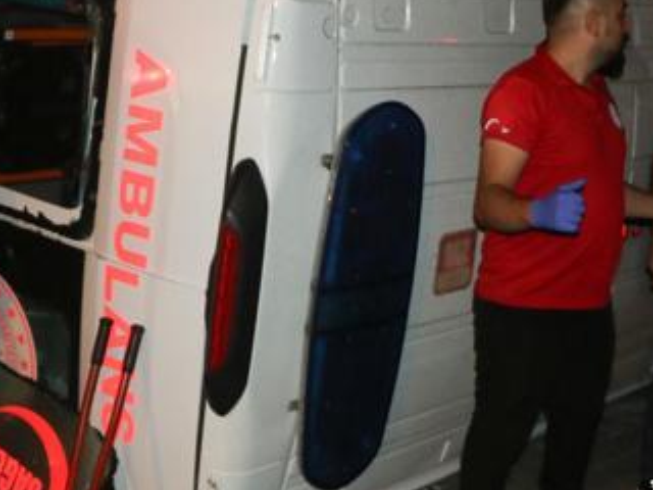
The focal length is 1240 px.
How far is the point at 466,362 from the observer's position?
4006 mm

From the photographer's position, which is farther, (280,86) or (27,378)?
(27,378)

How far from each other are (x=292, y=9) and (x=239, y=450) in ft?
3.83

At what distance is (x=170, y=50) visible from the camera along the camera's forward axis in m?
3.10

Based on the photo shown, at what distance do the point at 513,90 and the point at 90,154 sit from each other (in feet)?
3.80

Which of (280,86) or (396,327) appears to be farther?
(396,327)

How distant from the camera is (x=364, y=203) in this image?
3311 millimetres

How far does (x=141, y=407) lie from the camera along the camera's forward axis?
3.35 metres

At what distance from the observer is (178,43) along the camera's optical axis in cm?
309

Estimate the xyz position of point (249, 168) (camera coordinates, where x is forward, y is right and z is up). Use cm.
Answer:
(304, -19, 19)

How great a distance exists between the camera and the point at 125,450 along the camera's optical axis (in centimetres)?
344

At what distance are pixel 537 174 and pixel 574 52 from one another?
0.36 metres

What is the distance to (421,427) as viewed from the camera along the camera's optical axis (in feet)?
12.9

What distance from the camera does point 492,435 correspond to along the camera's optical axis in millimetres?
3672

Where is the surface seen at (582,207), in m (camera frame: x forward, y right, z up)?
(3.28, 0.67, 0.10)

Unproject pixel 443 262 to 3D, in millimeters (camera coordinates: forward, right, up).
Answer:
(3730, 350, -51)

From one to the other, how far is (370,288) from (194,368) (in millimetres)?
551

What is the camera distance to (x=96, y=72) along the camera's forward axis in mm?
3291

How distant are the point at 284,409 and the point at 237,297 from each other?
1.34 ft

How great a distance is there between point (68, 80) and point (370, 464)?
192cm
